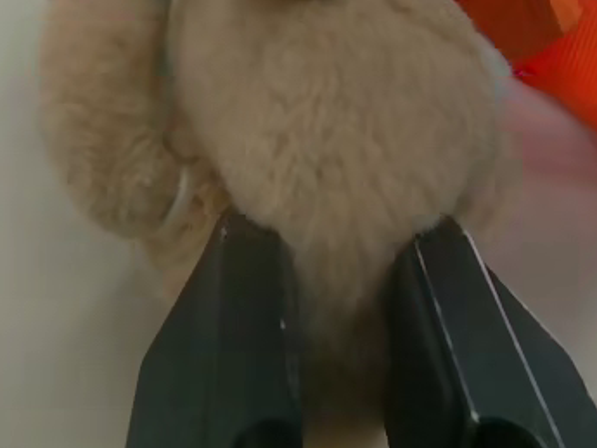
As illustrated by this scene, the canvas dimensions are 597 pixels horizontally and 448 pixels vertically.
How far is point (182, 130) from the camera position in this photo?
0.101 meters

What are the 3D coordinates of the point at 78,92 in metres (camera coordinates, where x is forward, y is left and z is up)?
(0.091, 0.030, 0.018)

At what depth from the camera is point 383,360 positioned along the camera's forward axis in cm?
7.9

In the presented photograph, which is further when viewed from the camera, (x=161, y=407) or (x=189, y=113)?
(x=189, y=113)

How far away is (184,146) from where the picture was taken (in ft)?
0.332

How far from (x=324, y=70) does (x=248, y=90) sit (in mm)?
10

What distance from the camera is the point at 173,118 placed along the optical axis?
101 mm

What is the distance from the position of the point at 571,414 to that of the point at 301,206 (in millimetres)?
33

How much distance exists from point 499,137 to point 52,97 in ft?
0.199

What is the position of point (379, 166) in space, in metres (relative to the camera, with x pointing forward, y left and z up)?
(0.078, -0.009, 0.007)

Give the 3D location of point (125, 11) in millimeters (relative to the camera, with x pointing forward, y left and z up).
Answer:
(93, 25, 30)

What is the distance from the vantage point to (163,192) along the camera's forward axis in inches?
4.03

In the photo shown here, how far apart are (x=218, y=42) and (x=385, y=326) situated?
0.042 m

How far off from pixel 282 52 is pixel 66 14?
0.037m

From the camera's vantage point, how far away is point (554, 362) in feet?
0.225

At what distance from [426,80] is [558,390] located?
3.7cm

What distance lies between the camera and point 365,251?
0.251 feet

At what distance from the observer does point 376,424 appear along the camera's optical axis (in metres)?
0.083

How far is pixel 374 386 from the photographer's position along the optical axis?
0.080 meters

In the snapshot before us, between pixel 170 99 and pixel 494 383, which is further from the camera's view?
pixel 170 99
